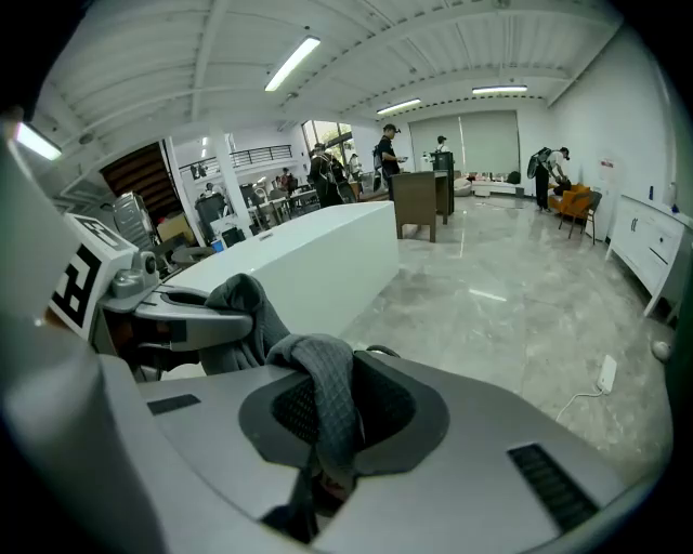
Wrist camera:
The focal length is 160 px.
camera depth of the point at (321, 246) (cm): 67.5
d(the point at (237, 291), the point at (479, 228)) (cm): 247.4
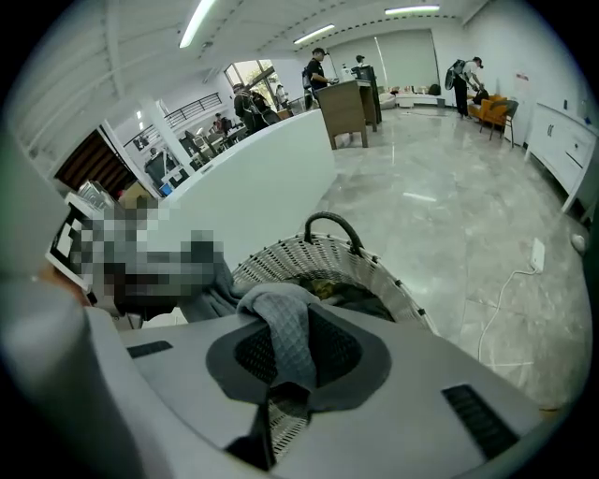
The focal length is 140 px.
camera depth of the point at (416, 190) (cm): 75.6
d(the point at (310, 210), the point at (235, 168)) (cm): 56.0
